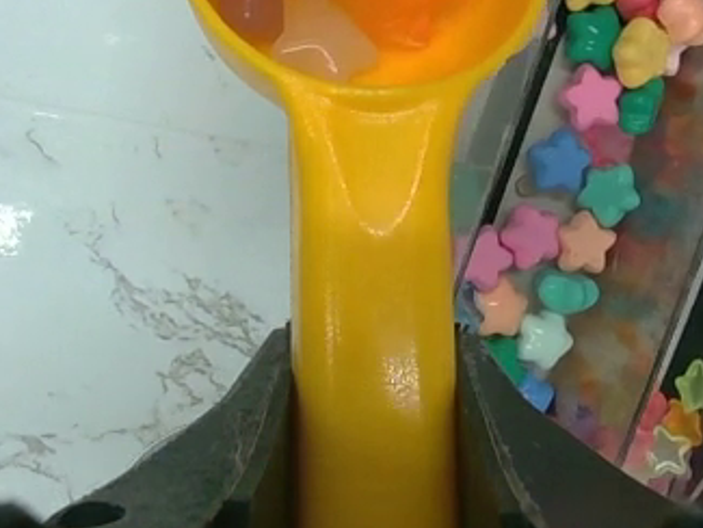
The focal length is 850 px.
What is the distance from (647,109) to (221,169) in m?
0.15

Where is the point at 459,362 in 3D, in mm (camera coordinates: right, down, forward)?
(16, 14, 125)

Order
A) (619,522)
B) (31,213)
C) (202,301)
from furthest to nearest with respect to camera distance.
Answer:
(202,301), (31,213), (619,522)

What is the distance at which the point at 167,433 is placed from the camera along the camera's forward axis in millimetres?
302

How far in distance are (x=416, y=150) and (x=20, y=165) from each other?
0.19 m

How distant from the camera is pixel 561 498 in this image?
0.08 metres

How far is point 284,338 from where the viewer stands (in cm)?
14.1

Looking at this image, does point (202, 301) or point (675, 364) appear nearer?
point (202, 301)

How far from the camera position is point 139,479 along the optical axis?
87mm

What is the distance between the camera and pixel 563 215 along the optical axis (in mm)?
310

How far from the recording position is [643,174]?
310 millimetres

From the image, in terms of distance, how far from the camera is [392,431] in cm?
11.4

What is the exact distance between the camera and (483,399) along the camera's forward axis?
0.354ft

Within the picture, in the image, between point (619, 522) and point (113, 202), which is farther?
point (113, 202)

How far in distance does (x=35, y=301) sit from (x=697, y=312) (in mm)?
258

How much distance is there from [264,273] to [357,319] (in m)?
0.19

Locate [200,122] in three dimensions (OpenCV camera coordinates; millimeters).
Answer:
(-50, -47, 282)
